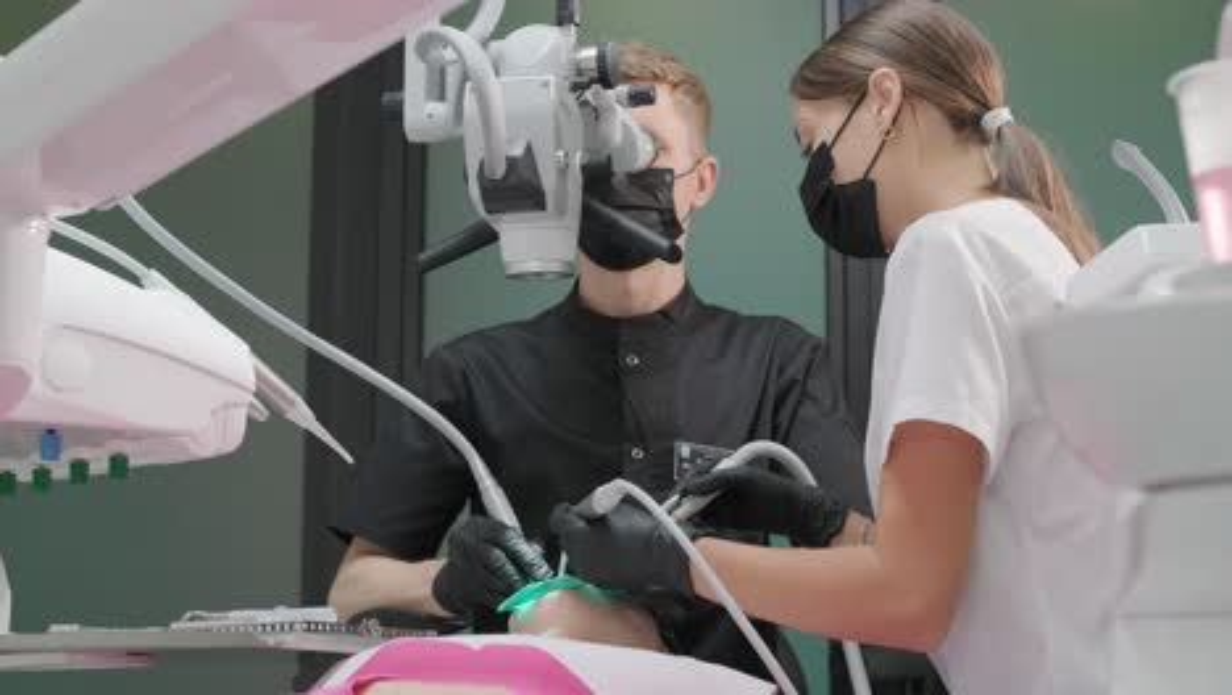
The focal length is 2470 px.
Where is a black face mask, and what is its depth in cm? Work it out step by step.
Pixel: (843, 201)
Edge pixels: (843, 119), (856, 256)
Apparent size = sqrt((856 - 843)**2 + (256 - 119)**2) = 138 px
Physical size ~ 13.6 cm
Distance from the camera = focal length * physical size / apparent size = 2470 * 13.6 / 138 = 243.4 cm
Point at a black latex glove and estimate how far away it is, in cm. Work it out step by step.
Pixel: (770, 506)
Edge pixels: (683, 485), (843, 522)
Apparent size = sqrt((843 - 683)**2 + (522 - 485)**2) = 164 px
Physical size ~ 14.4 cm
Distance from the camera = focal length * physical size / apparent size = 2470 * 14.4 / 164 = 216.9 cm
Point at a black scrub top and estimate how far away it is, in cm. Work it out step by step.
Pixel: (604, 430)
Edge pixels: (361, 462), (841, 398)
Apparent size = sqrt((841 - 361)**2 + (462 - 398)**2) = 484 px
Physical size ~ 53.3 cm
Distance from the camera = focal length * physical size / apparent size = 2470 * 53.3 / 484 = 272.0 cm
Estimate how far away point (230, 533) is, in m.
3.568
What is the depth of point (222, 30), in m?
1.383
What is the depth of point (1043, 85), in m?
3.433
